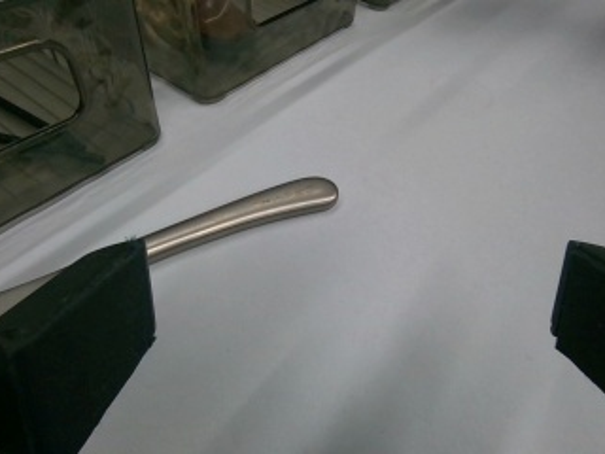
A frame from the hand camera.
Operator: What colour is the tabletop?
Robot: The tabletop is white.
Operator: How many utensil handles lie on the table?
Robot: There is one utensil handle on the table.
Operator: Could you work out the distance between the spot at pixel (241,214) and point (84,235)? I need it in metres.
Robot: 0.064
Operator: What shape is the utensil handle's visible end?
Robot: The visible end of the handle is rounded.
Operator: Estimate how far from the lens the spot at pixel (241,214) is. I need it in metres.
Robot: 0.174
Operator: Say the depth of point (259,82). I need it in metres.
Robot: 0.246
